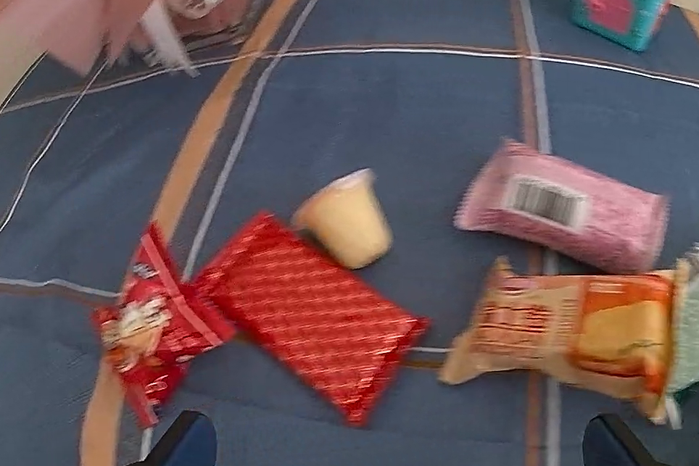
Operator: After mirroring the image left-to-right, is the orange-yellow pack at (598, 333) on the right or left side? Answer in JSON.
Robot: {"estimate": "left"}
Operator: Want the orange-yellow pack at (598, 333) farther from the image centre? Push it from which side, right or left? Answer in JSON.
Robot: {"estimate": "left"}
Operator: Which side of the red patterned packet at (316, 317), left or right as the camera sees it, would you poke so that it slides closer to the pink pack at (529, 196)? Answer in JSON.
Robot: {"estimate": "left"}
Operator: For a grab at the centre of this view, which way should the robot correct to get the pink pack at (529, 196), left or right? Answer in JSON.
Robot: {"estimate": "right"}
